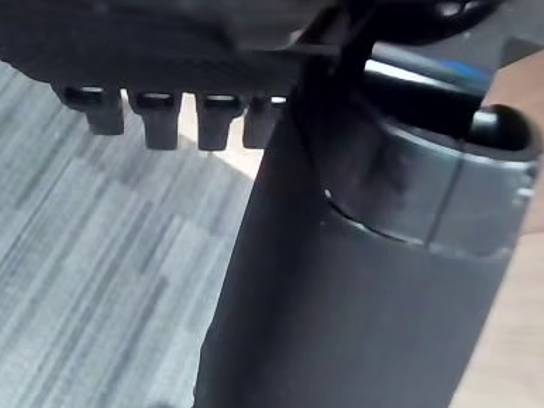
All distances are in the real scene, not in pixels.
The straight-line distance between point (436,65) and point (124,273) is 57 centimetres.
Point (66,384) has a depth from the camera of 50 centimetres.
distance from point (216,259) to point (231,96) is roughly 53 centimetres
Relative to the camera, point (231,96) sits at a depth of 11 centimetres.
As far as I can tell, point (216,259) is 62 centimetres from the camera.
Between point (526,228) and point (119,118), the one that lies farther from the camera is point (526,228).
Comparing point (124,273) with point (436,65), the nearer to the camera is point (436,65).
